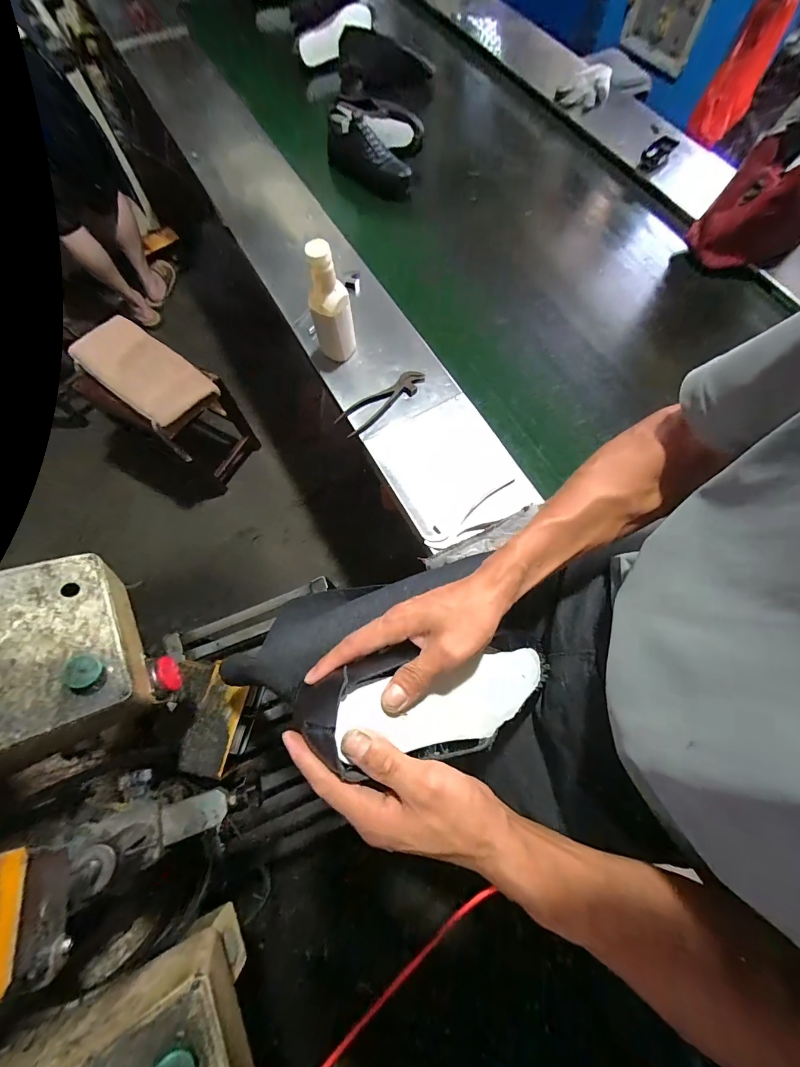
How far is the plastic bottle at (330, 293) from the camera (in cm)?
66.9
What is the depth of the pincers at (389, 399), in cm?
72.3
